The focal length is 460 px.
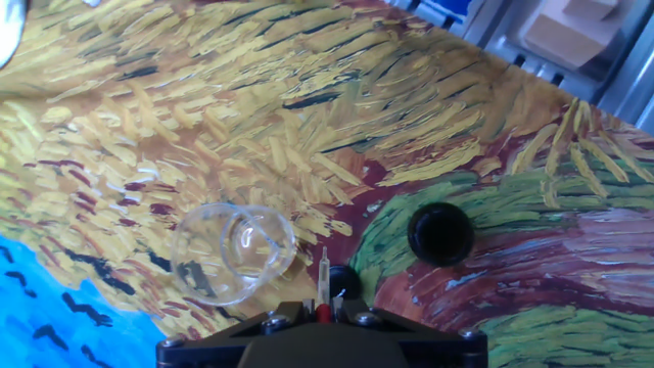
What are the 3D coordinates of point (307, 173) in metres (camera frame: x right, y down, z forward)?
(-0.024, -0.007, 0.483)

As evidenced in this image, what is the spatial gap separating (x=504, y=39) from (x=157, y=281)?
0.438 meters

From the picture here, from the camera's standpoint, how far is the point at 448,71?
0.464m

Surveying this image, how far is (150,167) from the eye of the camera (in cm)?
51.0

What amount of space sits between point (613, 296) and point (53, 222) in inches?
23.18

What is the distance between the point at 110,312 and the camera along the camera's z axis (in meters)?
0.511

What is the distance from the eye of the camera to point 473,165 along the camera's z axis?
0.456 metres

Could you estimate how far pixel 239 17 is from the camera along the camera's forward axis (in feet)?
1.638

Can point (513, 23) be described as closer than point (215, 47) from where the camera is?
Yes

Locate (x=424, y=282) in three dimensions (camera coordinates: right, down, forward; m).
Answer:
(0.093, 0.102, 0.458)

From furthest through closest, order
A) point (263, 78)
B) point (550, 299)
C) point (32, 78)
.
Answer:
point (32, 78)
point (263, 78)
point (550, 299)

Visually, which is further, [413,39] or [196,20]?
[196,20]

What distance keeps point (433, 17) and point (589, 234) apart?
259 mm

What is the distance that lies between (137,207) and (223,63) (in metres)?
0.184

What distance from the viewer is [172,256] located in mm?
501

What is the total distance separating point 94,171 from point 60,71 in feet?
0.404

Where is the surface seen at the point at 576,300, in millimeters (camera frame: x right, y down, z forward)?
(232, 113, 436)

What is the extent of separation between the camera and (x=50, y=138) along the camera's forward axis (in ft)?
1.742

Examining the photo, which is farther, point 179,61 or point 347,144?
point 179,61

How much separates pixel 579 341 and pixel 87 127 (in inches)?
21.93

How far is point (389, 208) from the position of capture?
1.534 feet

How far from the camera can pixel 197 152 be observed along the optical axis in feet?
1.648

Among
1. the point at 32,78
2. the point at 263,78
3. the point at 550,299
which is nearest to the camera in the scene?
the point at 550,299
